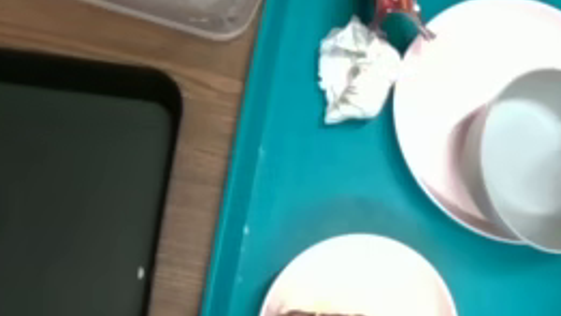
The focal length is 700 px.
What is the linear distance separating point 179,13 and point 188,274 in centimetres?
17.8

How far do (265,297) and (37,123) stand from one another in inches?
7.31

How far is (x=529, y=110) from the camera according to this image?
0.493 metres

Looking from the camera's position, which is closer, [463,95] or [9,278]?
[9,278]

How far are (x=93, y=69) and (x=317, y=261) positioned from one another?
0.188 metres

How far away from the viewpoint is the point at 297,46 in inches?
19.98

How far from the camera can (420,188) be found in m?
0.485

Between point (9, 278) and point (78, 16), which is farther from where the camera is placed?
point (78, 16)

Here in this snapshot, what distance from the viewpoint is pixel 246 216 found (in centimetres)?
47.7

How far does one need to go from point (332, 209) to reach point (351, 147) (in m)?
0.046

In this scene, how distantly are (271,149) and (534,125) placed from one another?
0.627ft

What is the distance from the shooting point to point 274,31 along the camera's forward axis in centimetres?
50.3

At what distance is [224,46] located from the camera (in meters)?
0.507

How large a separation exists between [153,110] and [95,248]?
3.76 inches

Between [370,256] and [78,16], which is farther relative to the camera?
[78,16]

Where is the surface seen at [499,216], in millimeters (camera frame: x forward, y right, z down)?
(456, 147, 40)

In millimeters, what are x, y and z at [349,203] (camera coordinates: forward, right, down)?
(482, 48, 31)

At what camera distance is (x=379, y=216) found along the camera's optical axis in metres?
0.480

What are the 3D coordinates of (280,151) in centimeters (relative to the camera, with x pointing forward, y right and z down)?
(48.9, 0.2, -0.5)

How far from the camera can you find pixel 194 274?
18.41 inches

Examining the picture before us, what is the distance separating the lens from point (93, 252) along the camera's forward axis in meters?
0.468
